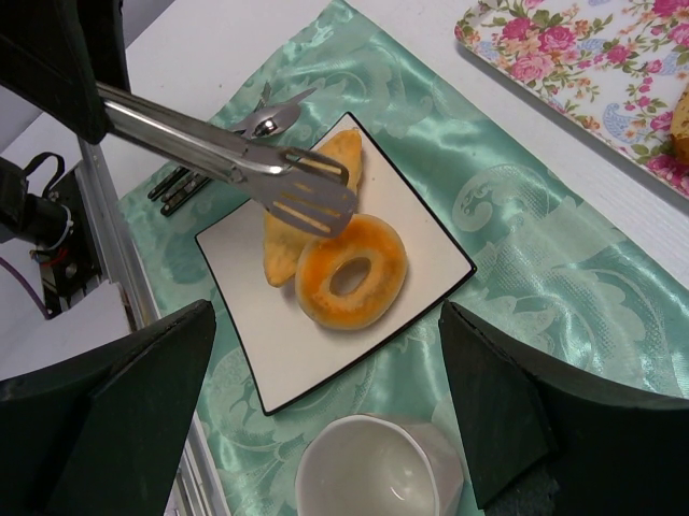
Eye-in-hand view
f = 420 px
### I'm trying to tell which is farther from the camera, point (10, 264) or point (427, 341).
Point (10, 264)

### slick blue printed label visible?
No

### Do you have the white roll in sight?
No

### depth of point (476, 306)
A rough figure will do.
13 inches

